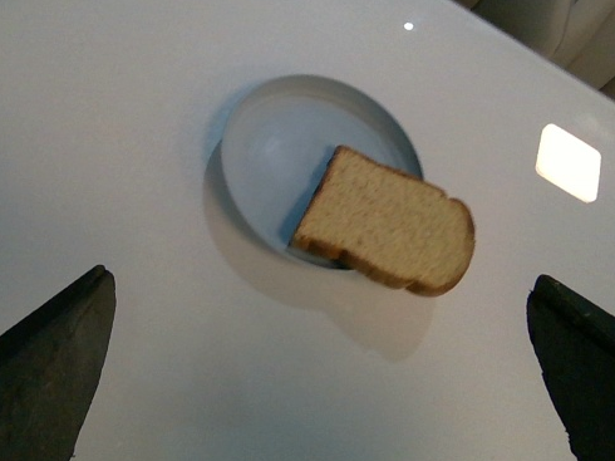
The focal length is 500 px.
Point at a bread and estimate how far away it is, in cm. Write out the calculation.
Pixel: (387, 235)
Endpoints: (314, 194), (470, 261)
Span in pixels = sqrt((470 - 314)**2 + (261 - 194)**2) = 170 px
Physical span ~ 14.2 cm
Depth = focal length * physical span / span in pixels = 500 * 14.2 / 170 = 41.8 cm
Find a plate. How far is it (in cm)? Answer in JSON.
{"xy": [274, 142], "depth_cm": 47.1}
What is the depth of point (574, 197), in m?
0.570
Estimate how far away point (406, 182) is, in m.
0.458
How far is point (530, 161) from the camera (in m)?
0.576
